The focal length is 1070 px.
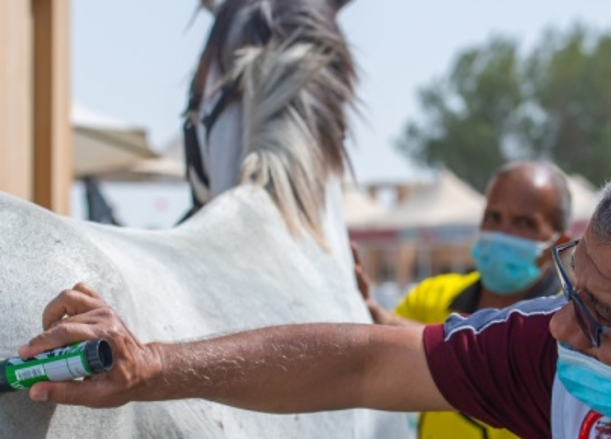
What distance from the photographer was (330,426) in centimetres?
237

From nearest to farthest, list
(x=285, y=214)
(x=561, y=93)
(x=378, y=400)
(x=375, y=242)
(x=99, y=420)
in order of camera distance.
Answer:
1. (x=99, y=420)
2. (x=378, y=400)
3. (x=285, y=214)
4. (x=375, y=242)
5. (x=561, y=93)

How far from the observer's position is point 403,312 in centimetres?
373

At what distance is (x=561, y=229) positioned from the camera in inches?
140

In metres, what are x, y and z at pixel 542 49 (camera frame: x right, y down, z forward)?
(10.56, -7.59, 47.66)

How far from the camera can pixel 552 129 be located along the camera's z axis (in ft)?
152

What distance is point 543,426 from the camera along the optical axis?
205 cm

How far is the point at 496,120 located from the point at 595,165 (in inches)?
184

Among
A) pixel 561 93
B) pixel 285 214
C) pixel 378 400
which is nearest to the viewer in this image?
pixel 378 400

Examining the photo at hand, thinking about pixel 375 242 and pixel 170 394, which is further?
pixel 375 242

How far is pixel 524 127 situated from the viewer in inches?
1838

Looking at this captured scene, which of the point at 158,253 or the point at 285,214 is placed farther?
the point at 285,214

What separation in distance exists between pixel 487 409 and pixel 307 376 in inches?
14.6

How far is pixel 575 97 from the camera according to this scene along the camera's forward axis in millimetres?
45921

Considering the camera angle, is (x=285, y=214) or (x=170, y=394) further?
(x=285, y=214)

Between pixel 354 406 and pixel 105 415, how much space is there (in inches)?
23.6

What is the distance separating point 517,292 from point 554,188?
372mm

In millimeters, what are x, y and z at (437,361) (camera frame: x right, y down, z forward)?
(258, 276, 2078)

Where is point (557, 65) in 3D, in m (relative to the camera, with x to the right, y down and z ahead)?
(10.93, -6.67, 46.34)

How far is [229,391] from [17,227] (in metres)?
0.47

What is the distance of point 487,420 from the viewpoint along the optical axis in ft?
6.96

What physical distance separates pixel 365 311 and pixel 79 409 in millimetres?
1468

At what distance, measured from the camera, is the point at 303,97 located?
3177 mm
